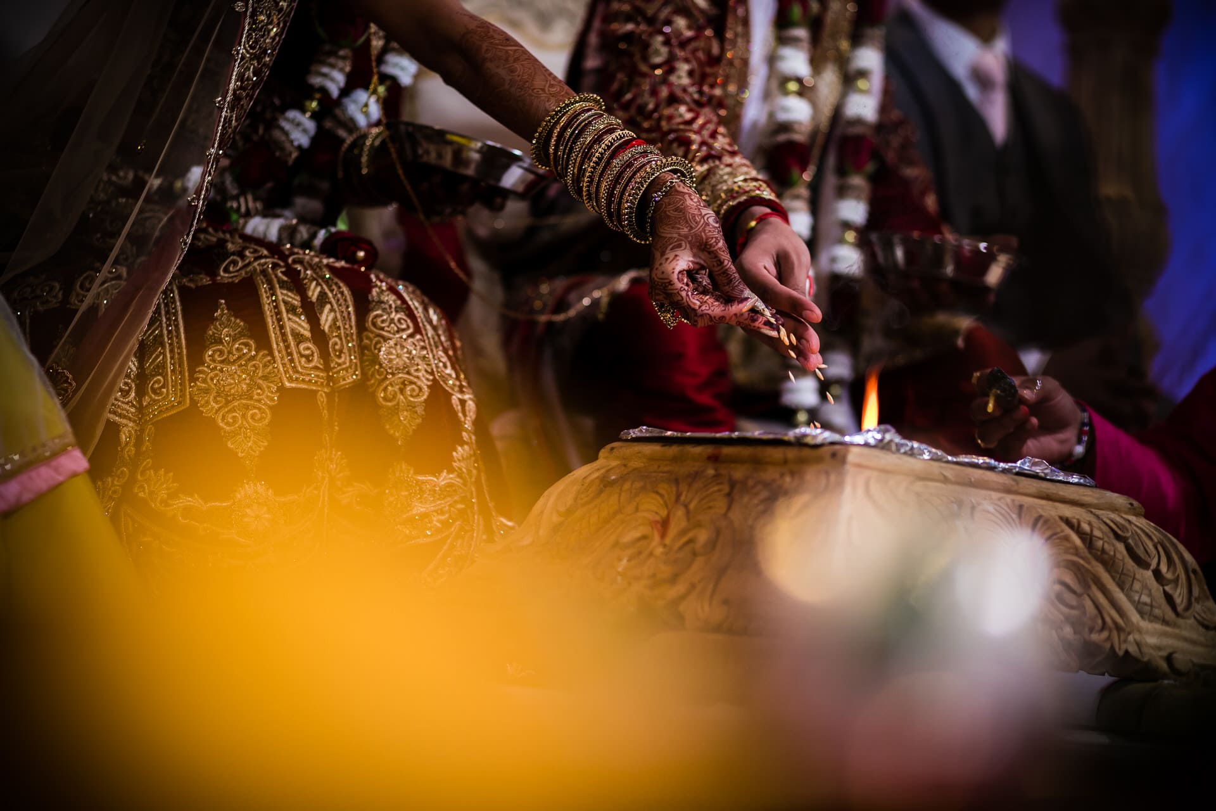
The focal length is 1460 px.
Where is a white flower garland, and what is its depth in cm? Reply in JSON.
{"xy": [857, 125], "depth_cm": 207.8}
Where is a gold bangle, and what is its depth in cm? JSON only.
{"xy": [636, 201], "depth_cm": 112.9}
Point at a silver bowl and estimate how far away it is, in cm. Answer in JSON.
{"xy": [434, 169], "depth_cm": 136.2}
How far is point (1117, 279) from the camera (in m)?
2.697
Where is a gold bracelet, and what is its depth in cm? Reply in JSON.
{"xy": [638, 196], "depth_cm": 112.8}
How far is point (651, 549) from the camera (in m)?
0.952
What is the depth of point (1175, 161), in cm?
276.9
